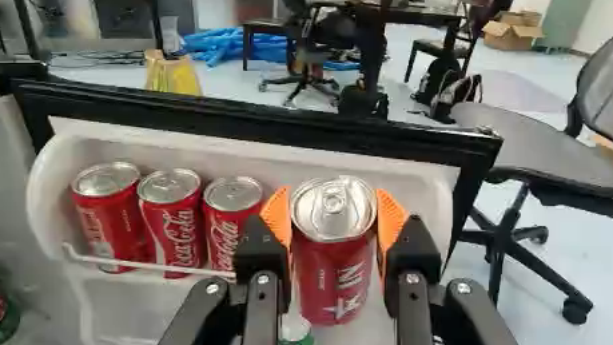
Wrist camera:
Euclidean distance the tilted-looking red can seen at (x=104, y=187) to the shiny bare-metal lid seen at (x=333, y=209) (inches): 9.3
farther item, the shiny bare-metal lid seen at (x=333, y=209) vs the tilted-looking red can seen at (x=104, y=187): tilted-looking red can
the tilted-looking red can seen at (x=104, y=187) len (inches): 3.7
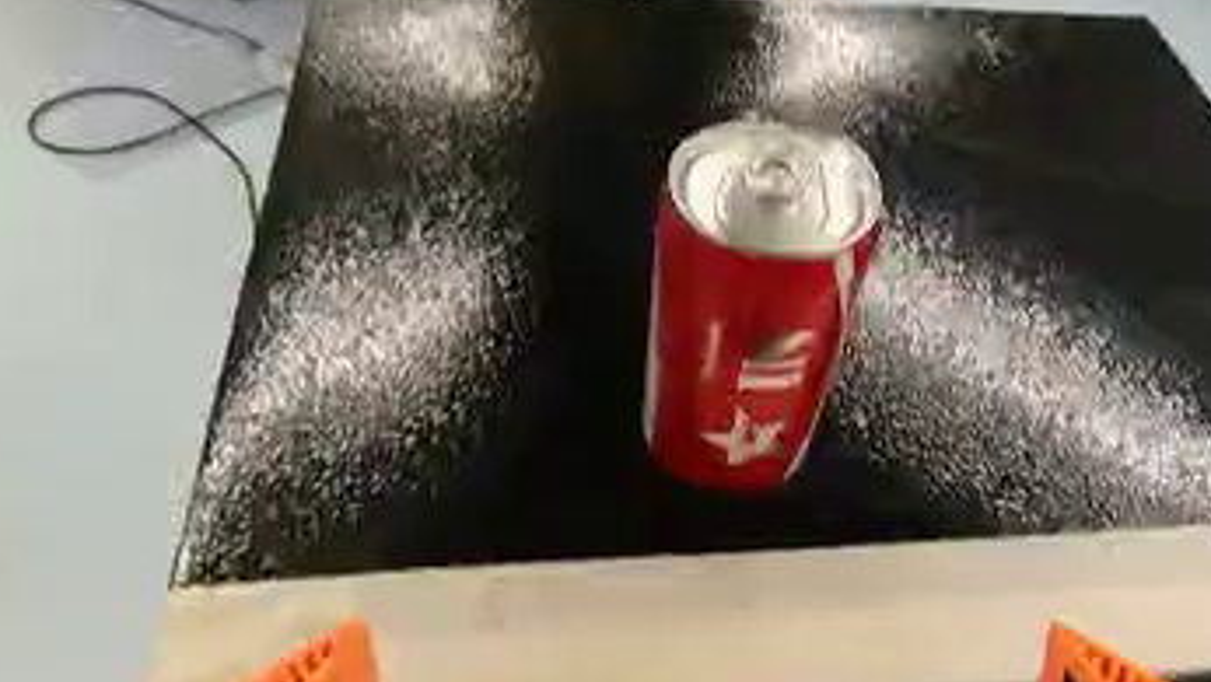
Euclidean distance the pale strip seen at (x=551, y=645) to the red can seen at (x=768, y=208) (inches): 5.4
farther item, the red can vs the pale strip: pale strip
